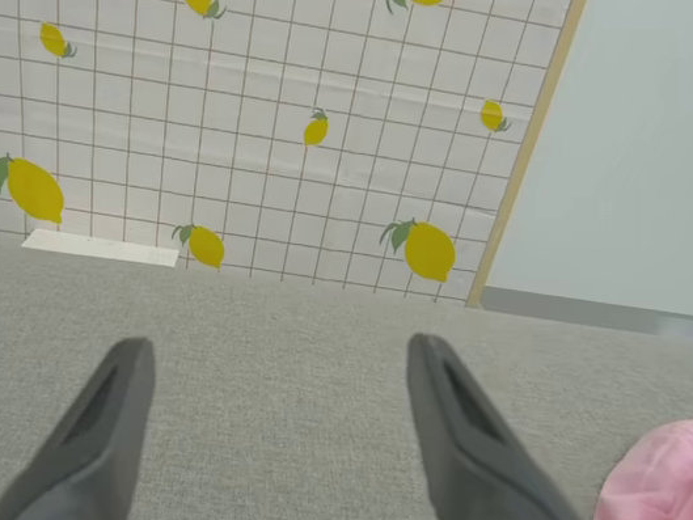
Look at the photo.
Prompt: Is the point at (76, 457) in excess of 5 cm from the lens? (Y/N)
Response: Y

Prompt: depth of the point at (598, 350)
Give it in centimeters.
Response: approx. 45.4 cm

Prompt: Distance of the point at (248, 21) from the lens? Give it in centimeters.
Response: approx. 82.0 cm

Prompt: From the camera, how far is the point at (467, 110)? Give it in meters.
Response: approx. 0.900 m

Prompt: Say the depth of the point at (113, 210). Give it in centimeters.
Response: approx. 90.5 cm

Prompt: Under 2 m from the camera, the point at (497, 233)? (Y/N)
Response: Y

